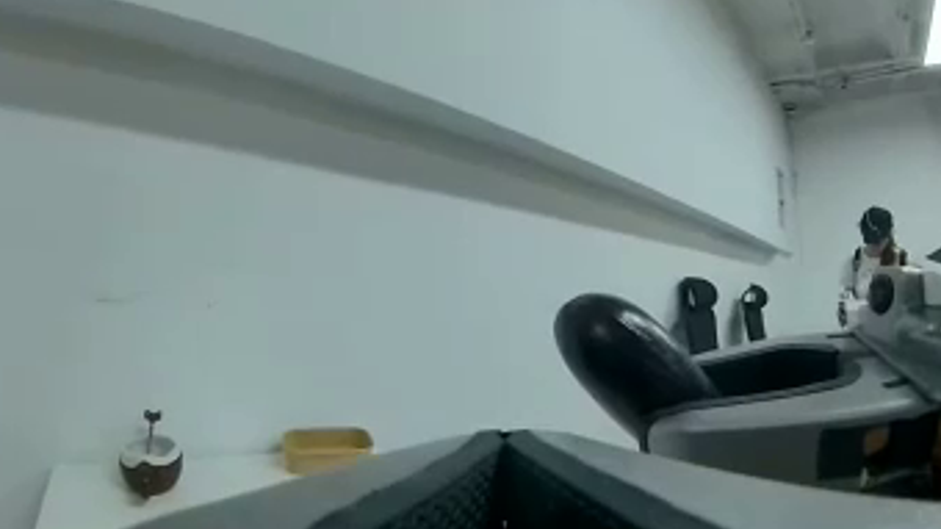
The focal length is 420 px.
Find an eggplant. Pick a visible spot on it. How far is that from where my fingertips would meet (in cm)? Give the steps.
Where the fingertips would meet: at (522, 419), depth ≈ 11.0 cm
Eggplant: at (626, 353), depth ≈ 15.6 cm
Ahead = object depth - fingertip depth = 15.6 - 11.0 = 4.6 cm
Right of the fingertips ≈ 4.4 cm
Down from the fingertips ≈ -0.4 cm
Total distance = √(ahead² + right² + down²) = √(4.6² + 4.4² + (-0.4)²) = 6.4 cm
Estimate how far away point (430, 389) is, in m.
0.999
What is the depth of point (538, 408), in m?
1.273
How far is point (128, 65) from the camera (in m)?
0.582
